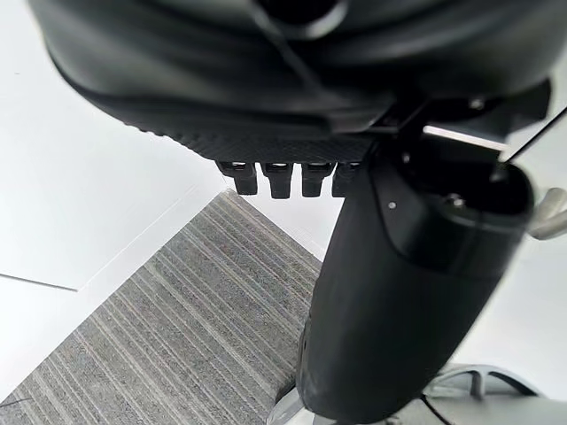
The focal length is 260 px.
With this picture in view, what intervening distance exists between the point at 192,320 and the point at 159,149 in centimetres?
38.3

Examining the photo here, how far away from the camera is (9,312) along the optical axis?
1.502 feet

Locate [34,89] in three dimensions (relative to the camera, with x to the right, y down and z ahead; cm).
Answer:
(-30.2, -15.7, 29.8)

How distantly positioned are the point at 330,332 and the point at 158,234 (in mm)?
656

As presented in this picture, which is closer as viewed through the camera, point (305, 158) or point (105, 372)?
point (305, 158)

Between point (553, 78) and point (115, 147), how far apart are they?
0.513 m

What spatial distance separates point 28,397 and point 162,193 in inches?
21.46

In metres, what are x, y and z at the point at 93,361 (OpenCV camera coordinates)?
(-0.453, 0.303, 0.590)

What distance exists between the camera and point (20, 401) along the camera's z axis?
562 mm

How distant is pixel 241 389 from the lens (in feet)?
1.846

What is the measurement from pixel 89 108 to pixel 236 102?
1.401ft

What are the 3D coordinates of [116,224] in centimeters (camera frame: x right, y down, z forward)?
(-35.0, -0.3, 51.7)

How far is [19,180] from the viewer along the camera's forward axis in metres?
0.346

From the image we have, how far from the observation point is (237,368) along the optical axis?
57.6 centimetres

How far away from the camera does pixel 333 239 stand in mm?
68

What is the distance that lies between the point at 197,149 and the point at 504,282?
259 millimetres

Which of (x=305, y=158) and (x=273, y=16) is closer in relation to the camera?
(x=273, y=16)

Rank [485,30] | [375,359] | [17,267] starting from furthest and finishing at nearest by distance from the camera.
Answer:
1. [17,267]
2. [375,359]
3. [485,30]

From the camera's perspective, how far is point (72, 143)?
367mm

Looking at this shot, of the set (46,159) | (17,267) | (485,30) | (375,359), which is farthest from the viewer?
(17,267)

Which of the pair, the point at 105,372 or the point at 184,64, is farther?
the point at 105,372

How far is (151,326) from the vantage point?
612 mm

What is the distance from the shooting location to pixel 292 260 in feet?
2.143
